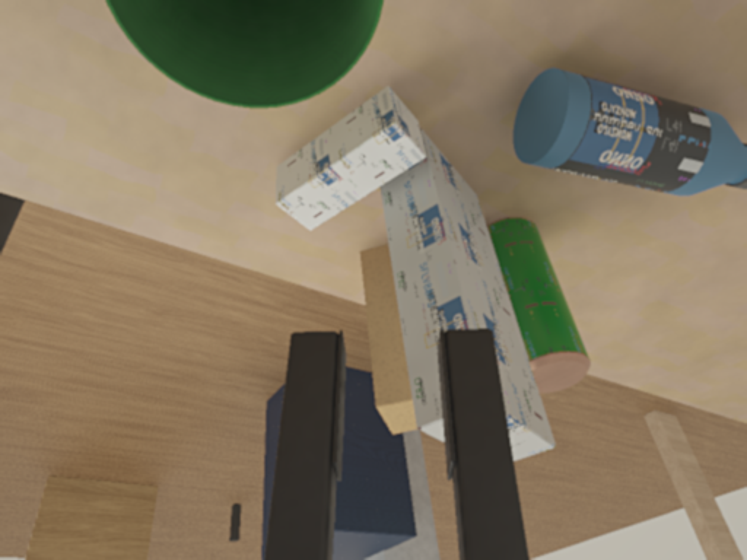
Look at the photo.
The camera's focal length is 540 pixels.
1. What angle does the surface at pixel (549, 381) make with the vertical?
90°
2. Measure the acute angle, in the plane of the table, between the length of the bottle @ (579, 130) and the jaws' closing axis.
20°
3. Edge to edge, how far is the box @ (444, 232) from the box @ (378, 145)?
0.6 cm
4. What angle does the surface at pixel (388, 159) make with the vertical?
90°
